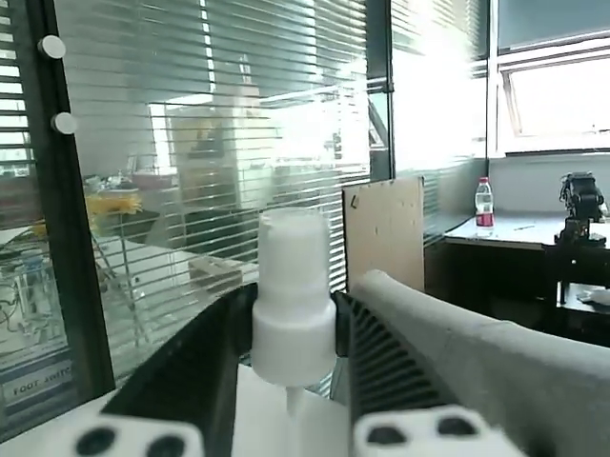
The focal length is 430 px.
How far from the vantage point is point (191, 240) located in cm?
83.2

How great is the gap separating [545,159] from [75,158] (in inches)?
72.91

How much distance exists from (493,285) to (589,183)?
2.212 feet

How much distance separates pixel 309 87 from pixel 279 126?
143mm

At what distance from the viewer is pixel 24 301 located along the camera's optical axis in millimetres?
642

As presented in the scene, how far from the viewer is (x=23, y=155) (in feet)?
1.982

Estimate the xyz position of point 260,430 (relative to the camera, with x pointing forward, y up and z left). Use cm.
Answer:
(58.3, -27.4, 7.2)

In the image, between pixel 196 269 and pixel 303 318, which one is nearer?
pixel 303 318

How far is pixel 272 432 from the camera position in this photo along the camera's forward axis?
1.900 ft

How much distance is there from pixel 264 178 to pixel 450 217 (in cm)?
99.6

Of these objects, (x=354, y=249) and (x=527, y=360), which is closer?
(x=527, y=360)

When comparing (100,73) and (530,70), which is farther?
(530,70)

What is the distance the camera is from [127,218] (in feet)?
2.427

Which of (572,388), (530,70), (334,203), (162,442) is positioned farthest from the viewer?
(530,70)

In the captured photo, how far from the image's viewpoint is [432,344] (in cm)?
47.7

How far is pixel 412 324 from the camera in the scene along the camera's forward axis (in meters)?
0.491

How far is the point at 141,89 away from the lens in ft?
2.379

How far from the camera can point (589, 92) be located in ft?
5.849

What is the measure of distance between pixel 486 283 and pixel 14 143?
1.525 m

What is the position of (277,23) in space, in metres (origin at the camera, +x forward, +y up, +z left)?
(0.956, 0.456, 0.080)

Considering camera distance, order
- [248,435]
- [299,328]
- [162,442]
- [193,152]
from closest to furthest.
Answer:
[162,442] → [299,328] → [248,435] → [193,152]

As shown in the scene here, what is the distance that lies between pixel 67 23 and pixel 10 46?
0.292 ft

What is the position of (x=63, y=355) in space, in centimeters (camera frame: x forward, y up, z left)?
(68.6, -20.2, 39.9)
